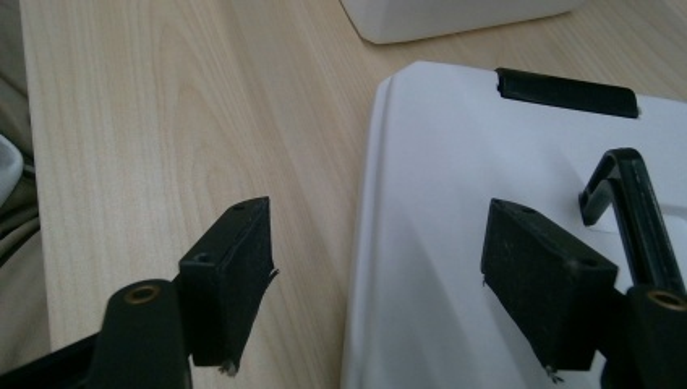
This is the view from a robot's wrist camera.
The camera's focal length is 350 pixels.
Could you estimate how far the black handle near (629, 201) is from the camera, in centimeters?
10.1cm.
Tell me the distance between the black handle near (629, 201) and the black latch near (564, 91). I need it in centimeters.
8.3cm.
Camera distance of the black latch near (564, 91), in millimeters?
164mm.
